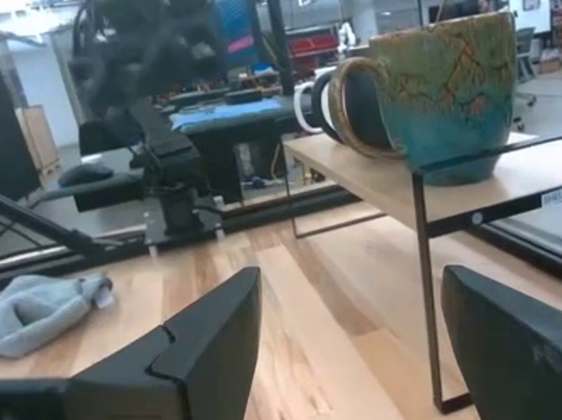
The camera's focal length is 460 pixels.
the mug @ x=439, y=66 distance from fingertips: 8.9 in
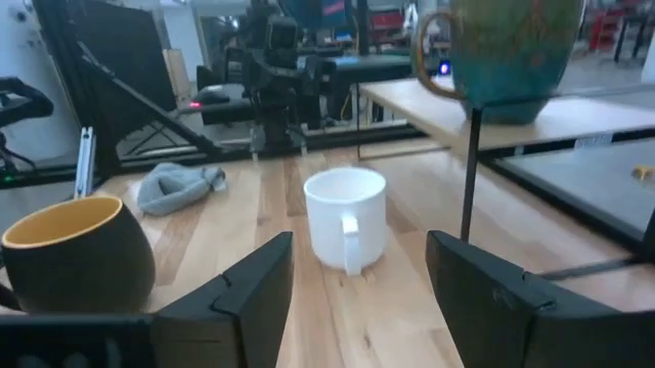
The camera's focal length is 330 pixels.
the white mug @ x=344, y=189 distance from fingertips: 11.1 in
